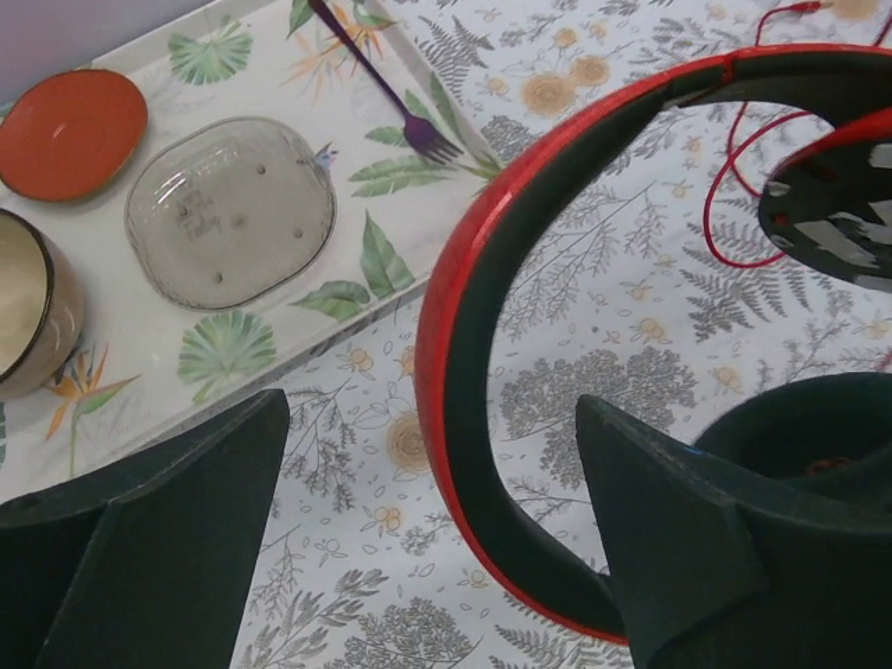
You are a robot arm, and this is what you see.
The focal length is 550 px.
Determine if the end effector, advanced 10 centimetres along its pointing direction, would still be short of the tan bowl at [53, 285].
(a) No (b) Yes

(b) Yes

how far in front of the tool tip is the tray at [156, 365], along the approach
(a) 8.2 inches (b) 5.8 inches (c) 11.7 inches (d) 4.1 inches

(b) 5.8 inches

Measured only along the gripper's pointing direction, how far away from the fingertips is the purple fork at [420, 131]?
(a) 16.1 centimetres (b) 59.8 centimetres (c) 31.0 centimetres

(c) 31.0 centimetres

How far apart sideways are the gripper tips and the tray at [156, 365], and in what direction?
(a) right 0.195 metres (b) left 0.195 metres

(b) left 0.195 metres

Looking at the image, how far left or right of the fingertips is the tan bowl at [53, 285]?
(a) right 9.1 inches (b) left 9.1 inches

(b) left 9.1 inches

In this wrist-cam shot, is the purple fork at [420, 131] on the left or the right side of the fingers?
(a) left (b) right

(a) left

